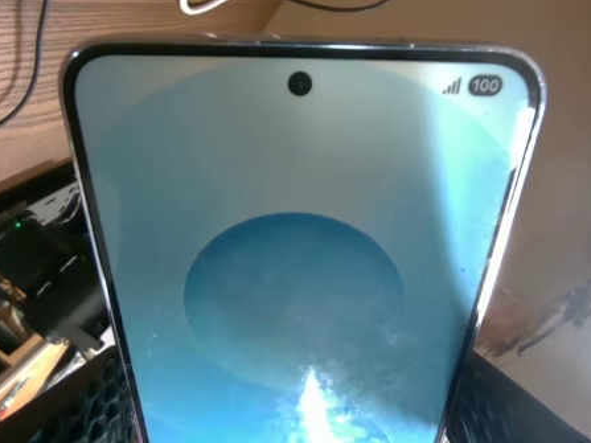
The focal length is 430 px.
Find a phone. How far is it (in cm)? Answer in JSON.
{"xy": [300, 169], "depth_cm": 6.8}
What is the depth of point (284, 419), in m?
0.09
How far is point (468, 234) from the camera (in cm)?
7.2
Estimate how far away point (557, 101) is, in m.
0.70
